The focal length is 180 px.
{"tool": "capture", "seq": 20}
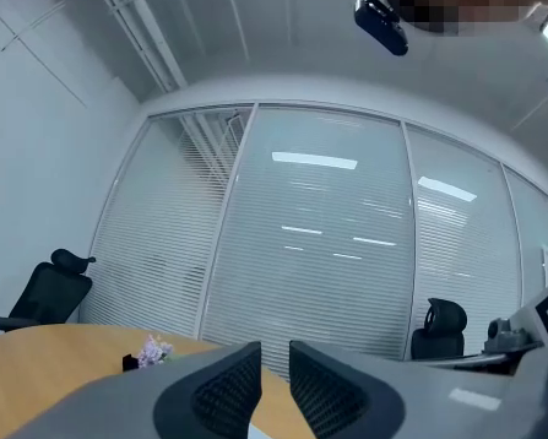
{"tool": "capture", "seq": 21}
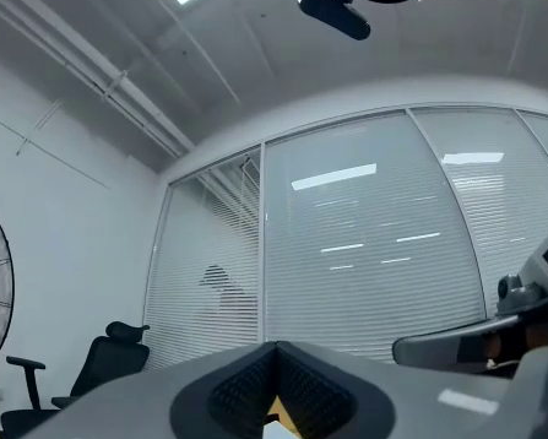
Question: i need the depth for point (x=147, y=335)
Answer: I'd say 1.118 metres.

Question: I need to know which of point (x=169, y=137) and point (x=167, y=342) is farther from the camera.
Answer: Looks like point (x=169, y=137).

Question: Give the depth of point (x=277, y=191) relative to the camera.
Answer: Approximately 1.211 metres.

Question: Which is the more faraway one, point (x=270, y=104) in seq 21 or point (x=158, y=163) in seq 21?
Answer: Point (x=158, y=163) in seq 21 is deeper.

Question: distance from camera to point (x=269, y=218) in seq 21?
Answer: 1.143 metres or so.

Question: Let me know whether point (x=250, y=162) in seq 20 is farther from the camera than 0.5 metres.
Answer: yes

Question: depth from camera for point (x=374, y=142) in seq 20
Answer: Its depth is about 1.162 metres.

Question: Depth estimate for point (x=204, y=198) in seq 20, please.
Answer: I'd say 1.123 metres.

